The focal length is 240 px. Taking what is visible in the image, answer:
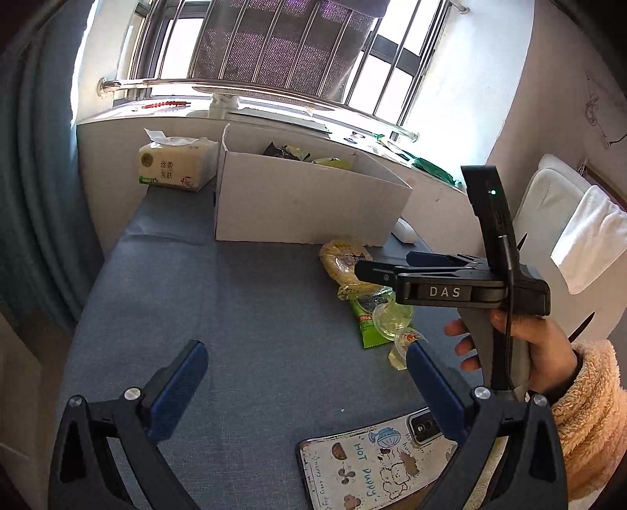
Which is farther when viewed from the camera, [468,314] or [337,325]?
[337,325]

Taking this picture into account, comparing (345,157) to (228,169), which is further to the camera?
(345,157)

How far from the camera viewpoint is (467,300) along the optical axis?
0.436 feet

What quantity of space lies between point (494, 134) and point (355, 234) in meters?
0.69

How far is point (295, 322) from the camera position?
241 mm

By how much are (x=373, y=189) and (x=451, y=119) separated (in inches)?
30.65

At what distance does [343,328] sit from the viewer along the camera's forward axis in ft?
0.83

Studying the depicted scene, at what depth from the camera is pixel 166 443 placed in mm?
116

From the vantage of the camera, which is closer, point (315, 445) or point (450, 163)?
point (315, 445)

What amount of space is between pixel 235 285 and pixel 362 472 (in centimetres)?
21.7

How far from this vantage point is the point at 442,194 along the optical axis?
649 millimetres

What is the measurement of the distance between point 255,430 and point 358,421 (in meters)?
0.09

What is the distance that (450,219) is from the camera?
2.370ft

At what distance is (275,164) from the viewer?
252 millimetres

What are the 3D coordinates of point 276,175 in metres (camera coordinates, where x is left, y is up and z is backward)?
(0.037, 0.111, -0.261)

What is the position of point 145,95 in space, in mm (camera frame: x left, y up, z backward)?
(688, 741, -630)

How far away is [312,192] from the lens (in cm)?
29.3

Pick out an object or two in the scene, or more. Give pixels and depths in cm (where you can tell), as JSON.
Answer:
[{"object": "white chair", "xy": [560, 219]}, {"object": "cartoon case", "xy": [372, 462], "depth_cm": 13.9}, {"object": "tissue pack", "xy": [176, 165], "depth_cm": 33.7}]
